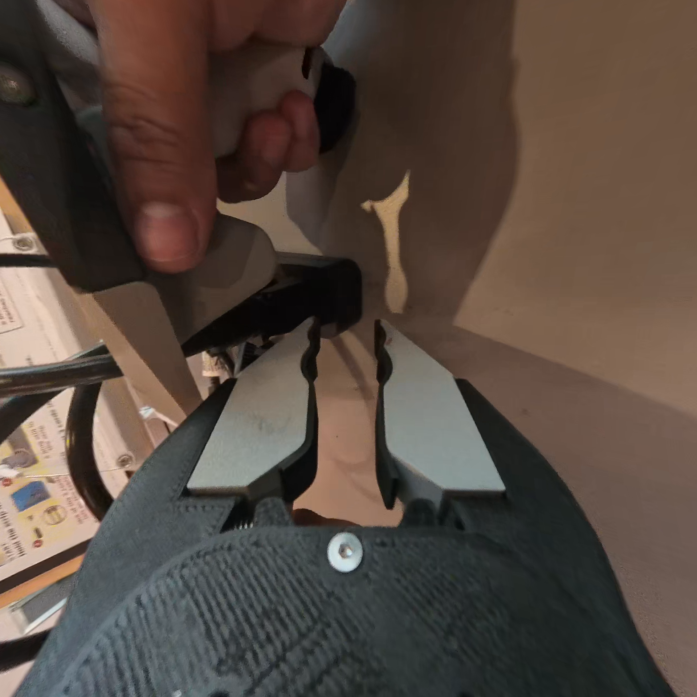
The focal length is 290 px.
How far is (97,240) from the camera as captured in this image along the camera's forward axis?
0.067m

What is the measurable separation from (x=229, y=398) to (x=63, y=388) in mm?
52

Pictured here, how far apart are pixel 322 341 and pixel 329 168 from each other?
0.098 metres

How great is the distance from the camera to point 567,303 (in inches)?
4.27

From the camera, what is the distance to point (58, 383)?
88 millimetres

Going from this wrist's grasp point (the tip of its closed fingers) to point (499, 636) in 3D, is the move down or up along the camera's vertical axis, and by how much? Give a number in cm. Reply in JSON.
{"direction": "down", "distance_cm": 5.5}

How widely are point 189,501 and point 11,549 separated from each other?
32.8 cm

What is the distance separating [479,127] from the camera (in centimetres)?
10.8

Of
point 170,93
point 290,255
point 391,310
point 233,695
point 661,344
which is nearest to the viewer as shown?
point 233,695

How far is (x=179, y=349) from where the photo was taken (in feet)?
0.296

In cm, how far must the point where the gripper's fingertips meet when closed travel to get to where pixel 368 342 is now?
2.5

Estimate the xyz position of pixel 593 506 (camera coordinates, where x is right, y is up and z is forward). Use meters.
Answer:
(0.104, -0.067, 0.125)

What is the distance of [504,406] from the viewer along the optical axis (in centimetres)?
13.4

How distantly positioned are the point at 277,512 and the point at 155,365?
5.9 centimetres

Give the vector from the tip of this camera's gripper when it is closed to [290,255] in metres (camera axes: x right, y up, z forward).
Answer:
(-0.035, 0.041, 0.023)

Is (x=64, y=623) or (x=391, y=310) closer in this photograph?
(x=64, y=623)

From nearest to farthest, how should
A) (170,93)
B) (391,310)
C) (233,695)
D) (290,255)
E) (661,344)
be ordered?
(233,695) → (170,93) → (661,344) → (391,310) → (290,255)

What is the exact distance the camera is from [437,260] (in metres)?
0.132

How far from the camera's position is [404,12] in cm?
11.1

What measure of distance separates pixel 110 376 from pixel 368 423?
138 mm

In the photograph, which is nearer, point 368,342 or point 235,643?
point 235,643

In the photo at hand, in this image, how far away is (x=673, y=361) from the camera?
0.096 meters

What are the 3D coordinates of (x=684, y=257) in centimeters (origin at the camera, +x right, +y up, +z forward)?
(10.1, 2.7, 8.8)

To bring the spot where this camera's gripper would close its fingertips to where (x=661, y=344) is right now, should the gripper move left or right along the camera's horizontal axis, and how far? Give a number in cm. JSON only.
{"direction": "right", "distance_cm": 10.4}

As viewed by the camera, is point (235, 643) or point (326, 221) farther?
point (326, 221)

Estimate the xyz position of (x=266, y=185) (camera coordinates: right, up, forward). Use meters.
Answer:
(-0.034, 0.067, 0.120)

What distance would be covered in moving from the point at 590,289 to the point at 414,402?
78mm
